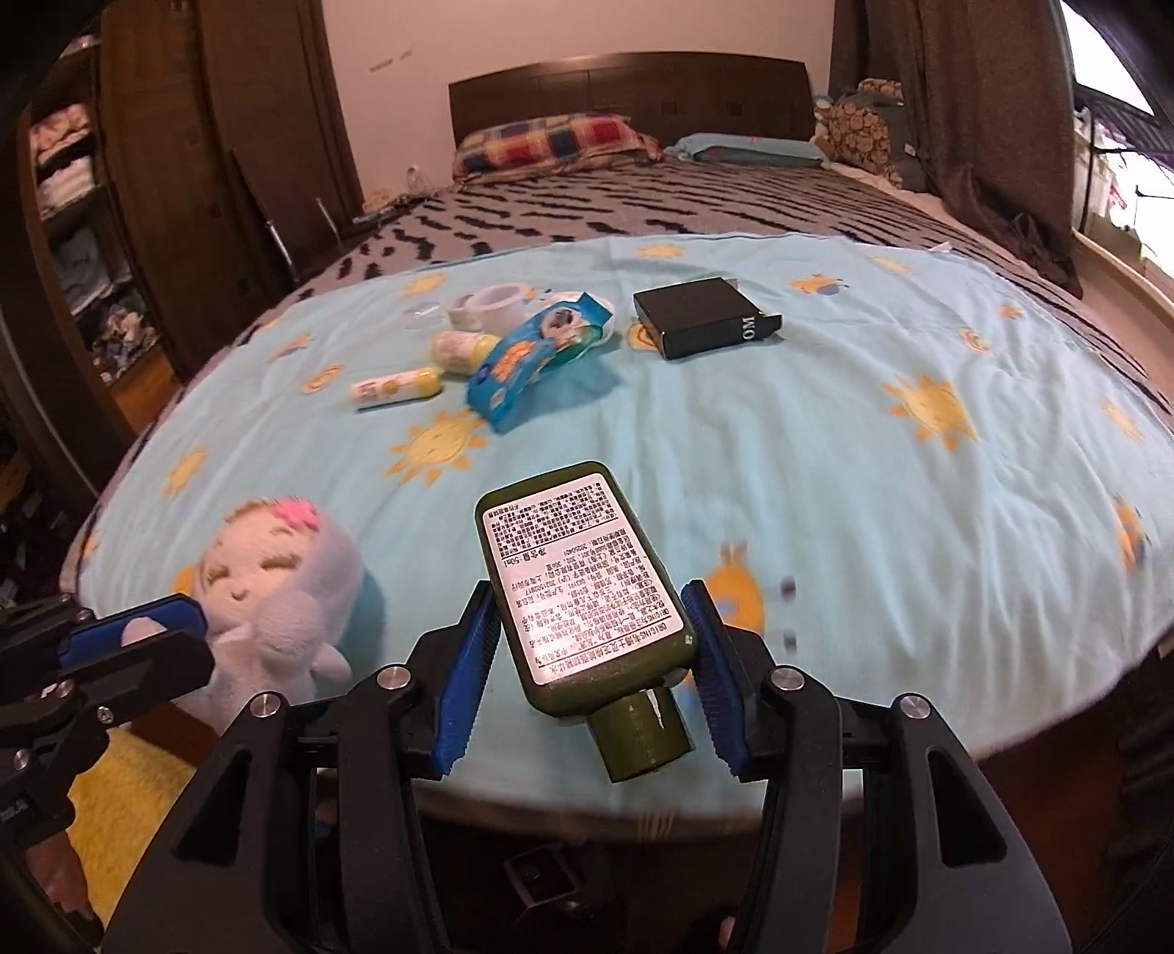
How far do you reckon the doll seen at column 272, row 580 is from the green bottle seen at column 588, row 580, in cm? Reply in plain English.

roughly 11.0 centimeters

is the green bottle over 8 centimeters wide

no

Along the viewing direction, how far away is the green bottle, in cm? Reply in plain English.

About 9.9 centimeters.

